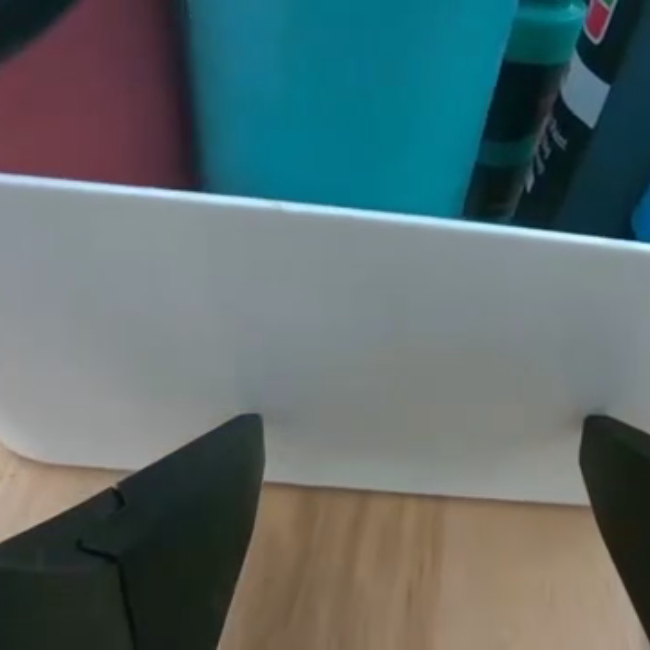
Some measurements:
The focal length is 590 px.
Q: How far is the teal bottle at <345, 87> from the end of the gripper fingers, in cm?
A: 6.2
